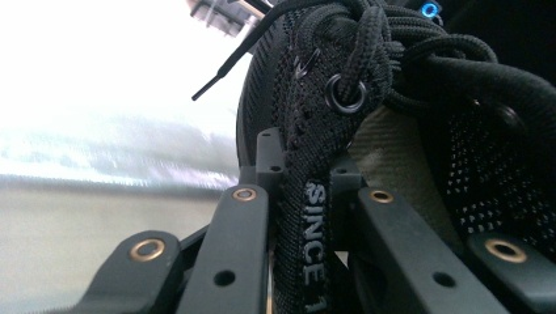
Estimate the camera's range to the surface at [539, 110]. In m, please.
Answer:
0.071
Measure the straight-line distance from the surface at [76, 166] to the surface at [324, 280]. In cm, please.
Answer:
36.0
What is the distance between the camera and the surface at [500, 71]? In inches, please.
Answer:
3.1
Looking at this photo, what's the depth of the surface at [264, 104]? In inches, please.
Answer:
5.2
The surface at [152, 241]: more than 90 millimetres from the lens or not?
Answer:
Nope.
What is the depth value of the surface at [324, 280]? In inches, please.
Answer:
3.1
